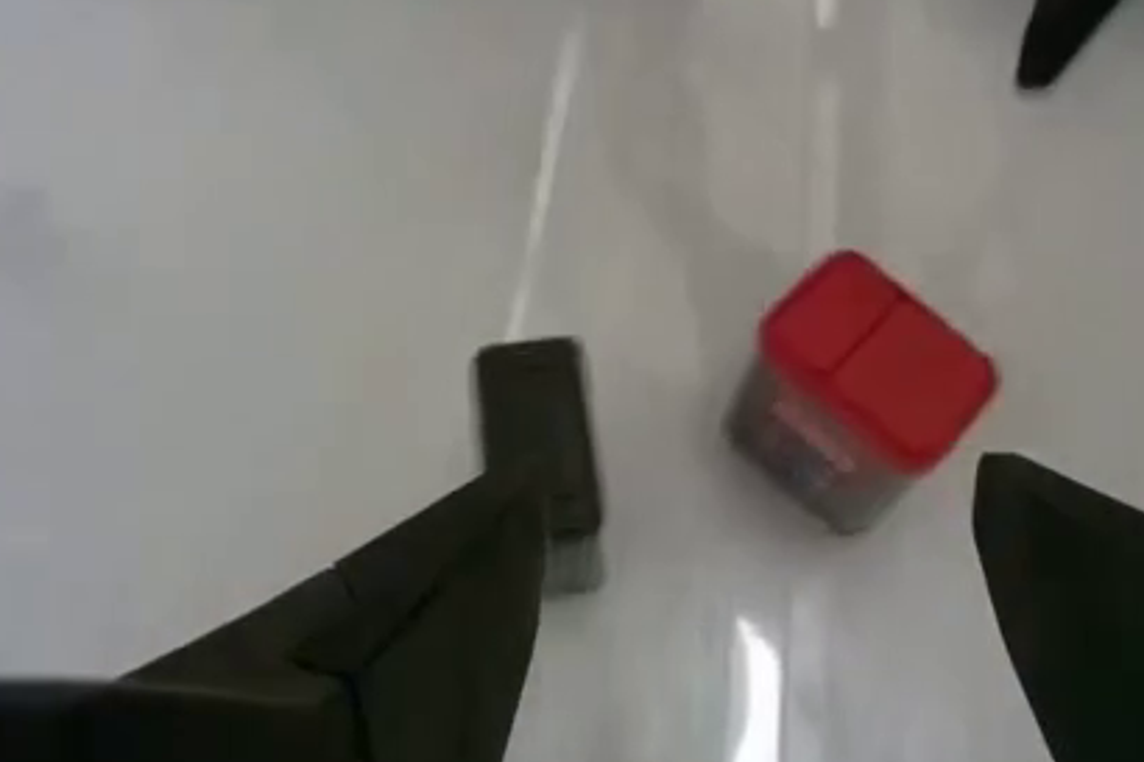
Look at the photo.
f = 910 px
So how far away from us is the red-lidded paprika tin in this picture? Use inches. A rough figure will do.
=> about 10 inches
